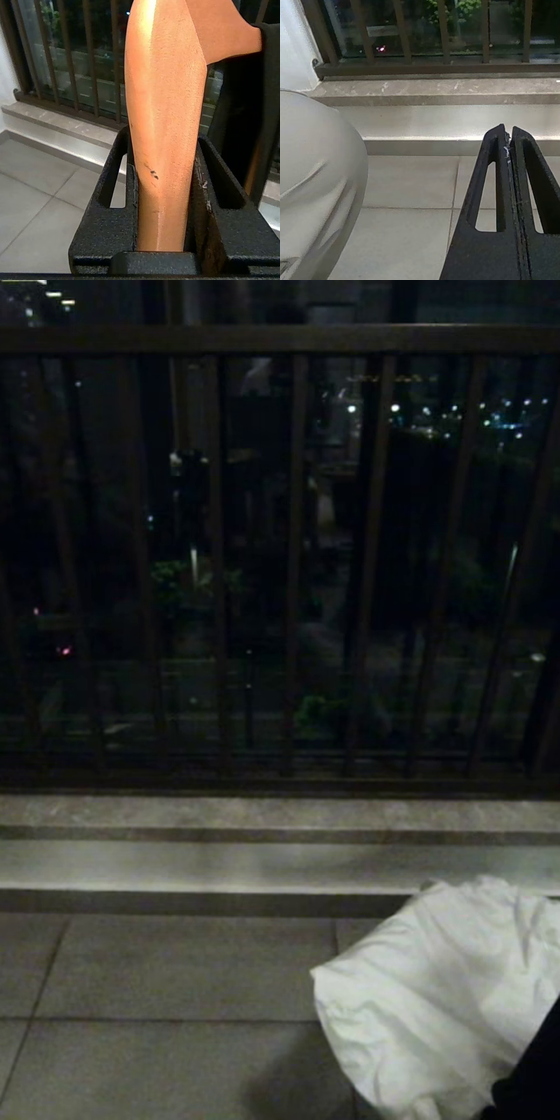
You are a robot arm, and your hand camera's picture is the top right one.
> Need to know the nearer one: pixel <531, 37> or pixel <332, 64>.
pixel <531, 37>
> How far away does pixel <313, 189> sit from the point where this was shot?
307mm
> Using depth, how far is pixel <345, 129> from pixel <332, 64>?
867mm
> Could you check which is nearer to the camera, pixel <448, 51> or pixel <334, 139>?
pixel <334, 139>
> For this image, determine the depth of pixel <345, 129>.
350mm
